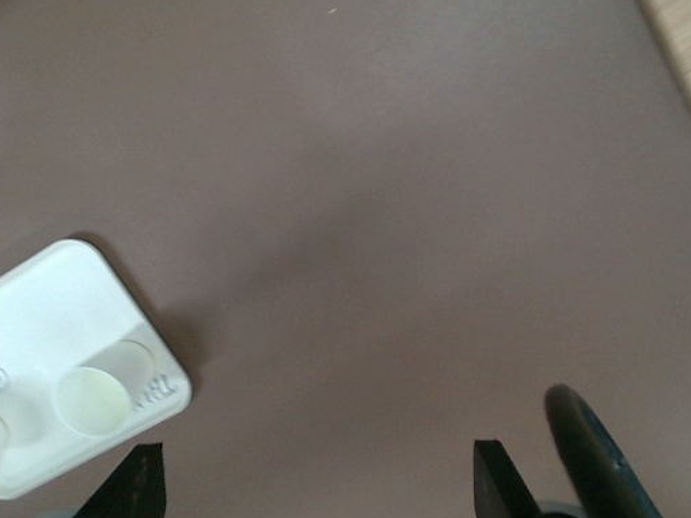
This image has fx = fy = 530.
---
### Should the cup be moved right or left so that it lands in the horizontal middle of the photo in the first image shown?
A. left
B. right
B

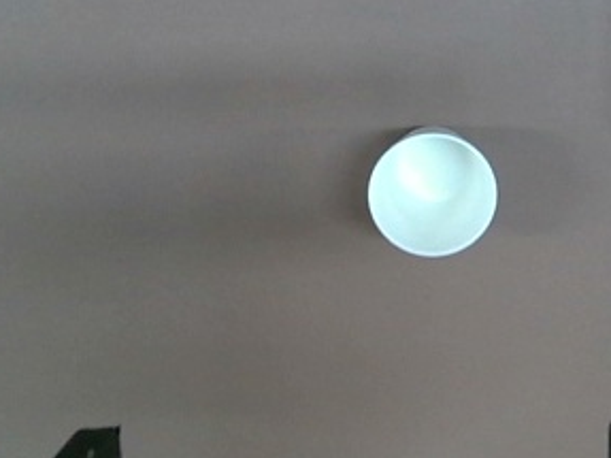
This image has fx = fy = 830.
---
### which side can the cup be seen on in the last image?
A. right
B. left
A

